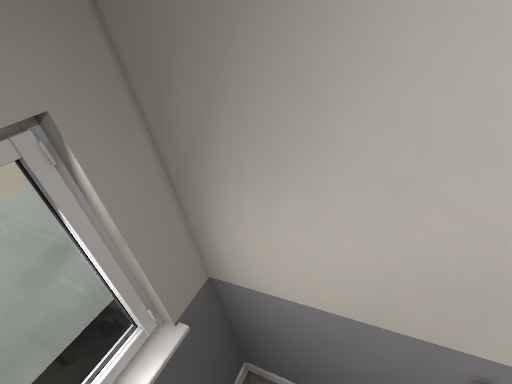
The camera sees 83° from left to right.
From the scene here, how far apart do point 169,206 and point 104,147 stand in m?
0.388

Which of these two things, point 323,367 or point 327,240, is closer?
point 327,240

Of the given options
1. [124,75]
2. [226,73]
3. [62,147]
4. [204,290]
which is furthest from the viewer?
[204,290]

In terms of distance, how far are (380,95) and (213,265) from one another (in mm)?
1143

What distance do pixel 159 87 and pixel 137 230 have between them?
0.552 meters

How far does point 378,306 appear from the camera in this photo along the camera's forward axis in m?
1.105

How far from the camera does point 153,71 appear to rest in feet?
3.133

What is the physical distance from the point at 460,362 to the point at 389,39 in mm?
1170

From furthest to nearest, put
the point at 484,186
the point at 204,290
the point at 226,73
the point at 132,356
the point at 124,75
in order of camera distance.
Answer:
the point at 204,290 > the point at 132,356 > the point at 124,75 > the point at 226,73 > the point at 484,186

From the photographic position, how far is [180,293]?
139.6 cm

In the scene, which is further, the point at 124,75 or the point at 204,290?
the point at 204,290

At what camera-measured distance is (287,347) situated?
5.393 feet

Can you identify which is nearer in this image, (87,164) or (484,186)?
(484,186)

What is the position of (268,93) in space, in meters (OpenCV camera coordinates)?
(0.035, -0.279, 0.813)

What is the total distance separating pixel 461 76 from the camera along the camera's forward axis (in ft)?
1.956

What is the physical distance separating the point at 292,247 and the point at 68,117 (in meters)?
0.884

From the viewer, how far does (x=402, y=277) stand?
970mm

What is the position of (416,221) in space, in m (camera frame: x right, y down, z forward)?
(0.463, 0.085, 0.829)

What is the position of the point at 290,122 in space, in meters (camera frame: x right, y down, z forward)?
(0.100, -0.201, 0.833)

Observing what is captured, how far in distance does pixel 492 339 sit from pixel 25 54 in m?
1.644

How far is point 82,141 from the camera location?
92.0 centimetres

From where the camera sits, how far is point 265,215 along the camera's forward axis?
1.104 metres

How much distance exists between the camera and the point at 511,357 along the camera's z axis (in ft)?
3.124
